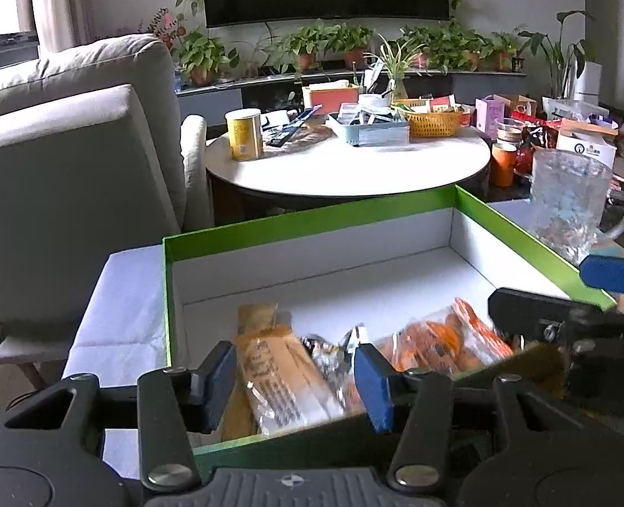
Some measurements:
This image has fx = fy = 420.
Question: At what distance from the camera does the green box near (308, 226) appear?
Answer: Around 35.2 centimeters

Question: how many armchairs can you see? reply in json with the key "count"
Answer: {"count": 1}

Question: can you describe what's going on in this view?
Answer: it's a living room seen over a gripper's black and blue fingers, with an open green-edged box holding a few packaged items right in front. behind it there's a grey armchair and a round white table with baskets and clutter on it. potted plants line a shelf at the back, under a dark screen.

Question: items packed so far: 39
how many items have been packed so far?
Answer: 39 items

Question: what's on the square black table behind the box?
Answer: the table's round with a white top; it has baskets, a can and clutter on it

